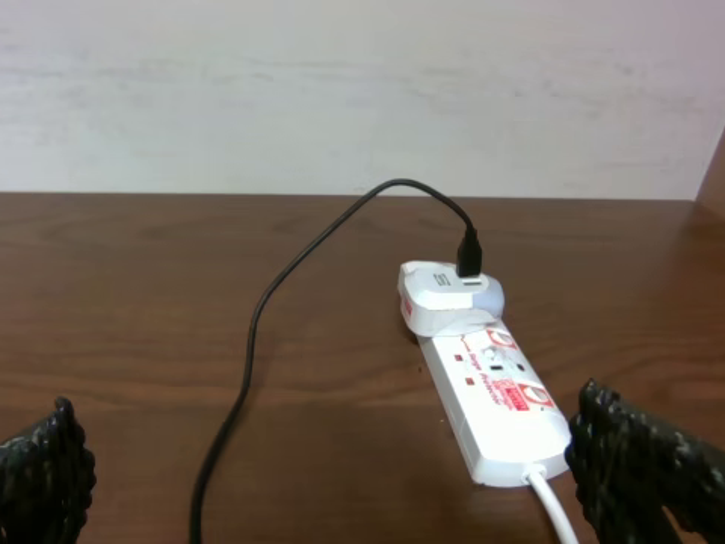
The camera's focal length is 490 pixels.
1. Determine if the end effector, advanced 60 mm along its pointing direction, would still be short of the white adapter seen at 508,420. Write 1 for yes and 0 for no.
1
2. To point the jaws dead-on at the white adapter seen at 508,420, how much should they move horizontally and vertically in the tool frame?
109 mm to the right, then 124 mm down
